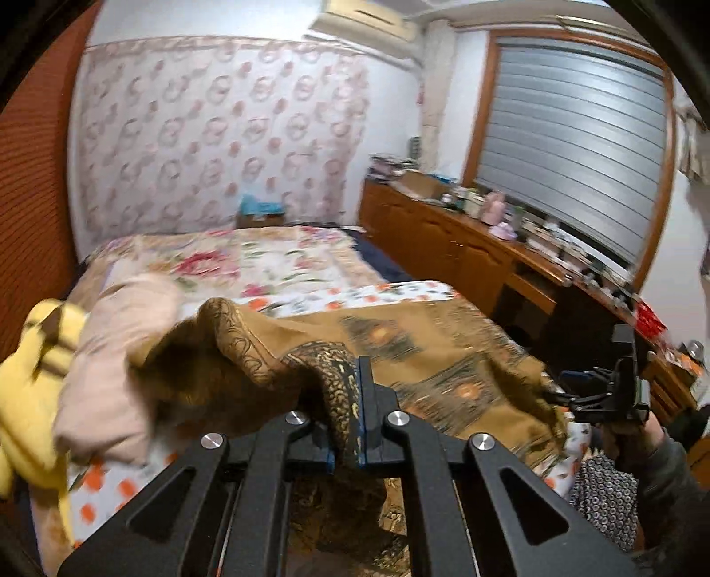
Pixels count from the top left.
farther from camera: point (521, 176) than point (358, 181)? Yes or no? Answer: no
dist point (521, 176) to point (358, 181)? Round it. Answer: 4 feet
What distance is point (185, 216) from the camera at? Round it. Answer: 5 feet
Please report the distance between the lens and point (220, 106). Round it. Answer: 4 feet
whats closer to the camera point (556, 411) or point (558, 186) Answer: point (556, 411)
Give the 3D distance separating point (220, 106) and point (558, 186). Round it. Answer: 7 feet
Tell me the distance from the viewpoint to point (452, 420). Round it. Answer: 1 foot
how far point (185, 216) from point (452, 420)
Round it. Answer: 7 feet
